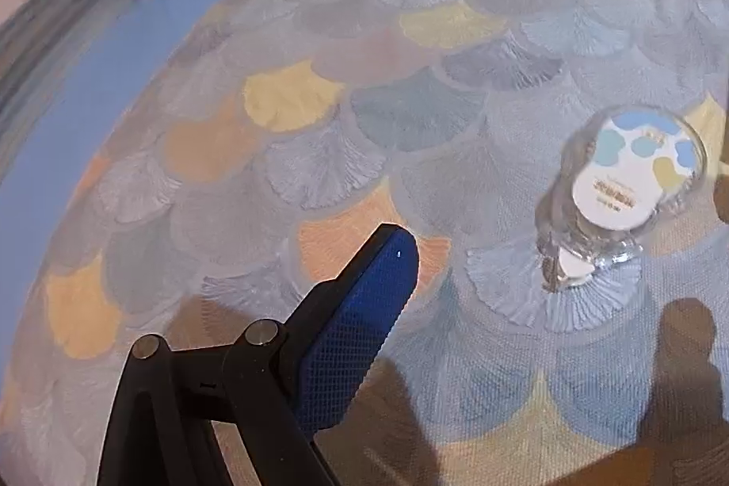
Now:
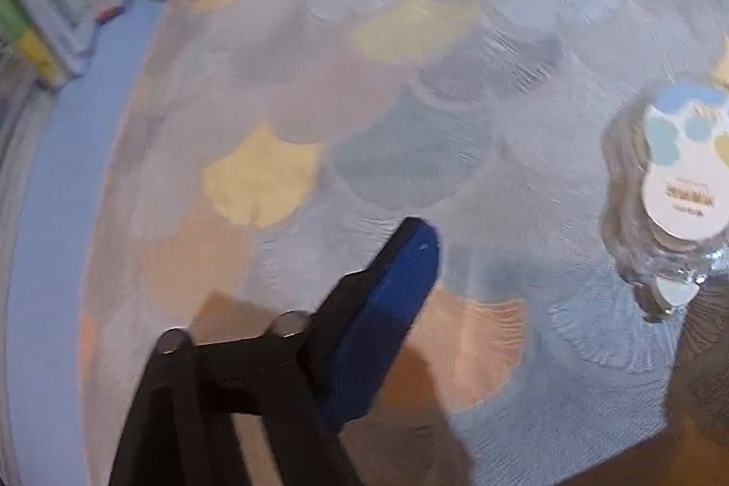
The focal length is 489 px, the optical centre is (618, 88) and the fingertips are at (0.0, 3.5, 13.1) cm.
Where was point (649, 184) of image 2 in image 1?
[583, 175]
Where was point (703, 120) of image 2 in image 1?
[651, 141]
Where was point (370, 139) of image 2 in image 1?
[384, 92]
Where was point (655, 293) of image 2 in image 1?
[557, 264]
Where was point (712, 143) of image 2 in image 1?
[652, 161]
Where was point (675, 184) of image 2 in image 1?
[605, 181]
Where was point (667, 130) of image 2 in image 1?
[616, 140]
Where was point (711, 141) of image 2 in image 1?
[652, 159]
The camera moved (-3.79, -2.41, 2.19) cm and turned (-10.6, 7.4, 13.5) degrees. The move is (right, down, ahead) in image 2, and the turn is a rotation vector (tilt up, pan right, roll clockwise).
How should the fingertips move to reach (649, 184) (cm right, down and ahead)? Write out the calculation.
Same point in image 1: (583, 175)
Lens distortion: small
With the camera's turn undone = (583, 175) rotated by (10.6, -7.4, -13.5) degrees = (531, 98)
Shift in x = 531 − 649 = -118 px
Pixels from centre = 531 − 618 = -87 px
Depth = (focal length × move right − pixels from centre × move ahead) ÷ shift = (489 × (-3.79) − (-87) × 2.19) ÷ (-118) = (-1853.31 − (-190.53)) ÷ (-118) = -1662.78 ÷ (-118) = 14.1 cm
Right of the camera = (x − centre x) × depth ÷ focal length = (649 − 618) × 14.1 ÷ 489 = 0.9 cm
Down from the camera = (y − centre y) × depth ÷ focal length = (184 − 88) × 14.1 ÷ 489 = 2.8 cm
Offset = (right, down, depth) − fingertips = (0.9, 2.8, 14.1) − (0.0, 3.5, 13.1) = (0.9, -0.7, 1.0) cm
If I closed now, would that point be between the fingertips? maybe
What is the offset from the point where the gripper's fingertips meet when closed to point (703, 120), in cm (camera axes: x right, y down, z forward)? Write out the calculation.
Same point in image 1: (651, 141)
Lens distortion: small
With the camera's turn undone = (651, 141) rotated by (10.6, -7.4, -13.5) degrees = (589, 49)
Shift in x = 589 − 703 = -114 px
Pixels from centre = 589 − 618 = -29 px
Depth = (focal length × move right − pixels from centre × move ahead) ÷ shift = (489 × (-3.79) − (-29) × 2.19) ÷ (-114) = (-1853.31 − (-63.51)) ÷ (-114) = -1789.8 ÷ (-114) = 15.7 cm
Right of the camera = (x − centre x) × depth ÷ focal length = (703 − 618) × 15.7 ÷ 489 = 2.7 cm
Down from the camera = (y − centre y) × depth ÷ focal length = (120 − 88) × 15.7 ÷ 489 = 1.0 cm
Offset = (right, down, depth) − fingertips = (2.7, 1.0, 15.7) − (0.0, 3.5, 13.1) = (2.7, -2.5, 2.6) cm
If I closed now, would that point be between the fingertips? no
